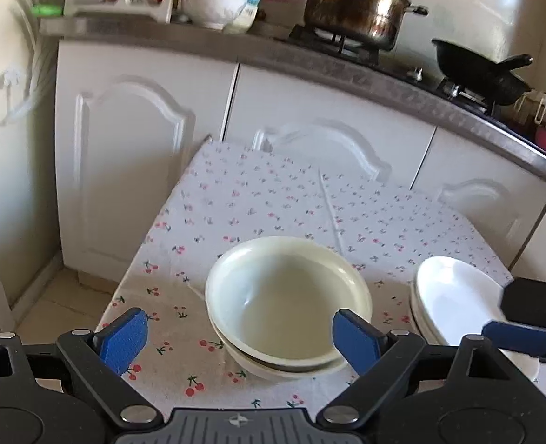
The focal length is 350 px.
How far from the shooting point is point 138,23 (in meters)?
0.470

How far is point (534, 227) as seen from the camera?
0.585 meters

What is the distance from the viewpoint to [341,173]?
58.4cm

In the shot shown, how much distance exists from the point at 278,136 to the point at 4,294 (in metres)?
0.701

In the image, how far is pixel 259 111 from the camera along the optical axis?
21.71 inches

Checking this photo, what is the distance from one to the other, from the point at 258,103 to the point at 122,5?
30.0cm

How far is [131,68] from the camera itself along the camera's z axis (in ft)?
1.726

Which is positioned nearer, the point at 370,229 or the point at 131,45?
the point at 370,229

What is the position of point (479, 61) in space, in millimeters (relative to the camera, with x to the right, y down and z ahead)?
(442, -335, 572)

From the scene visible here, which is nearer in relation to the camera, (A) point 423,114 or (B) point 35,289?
(A) point 423,114

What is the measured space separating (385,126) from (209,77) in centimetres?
30.3

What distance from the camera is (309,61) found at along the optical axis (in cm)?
48.3

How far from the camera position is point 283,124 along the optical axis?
55.8cm

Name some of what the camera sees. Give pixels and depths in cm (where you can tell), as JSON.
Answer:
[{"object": "black wok", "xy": [480, 70], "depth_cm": 58.9}, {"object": "cream bowl", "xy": [284, 298]}, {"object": "cherry-print tablecloth", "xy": [261, 196], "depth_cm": 43.7}, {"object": "steel pot", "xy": [354, 5], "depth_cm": 58.1}]

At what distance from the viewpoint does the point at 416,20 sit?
2.679 ft

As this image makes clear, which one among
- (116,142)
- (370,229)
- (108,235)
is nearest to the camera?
(370,229)

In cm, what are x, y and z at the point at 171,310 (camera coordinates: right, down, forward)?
(-7.6, 6.7, 24.6)

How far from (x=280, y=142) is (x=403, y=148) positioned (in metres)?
0.213
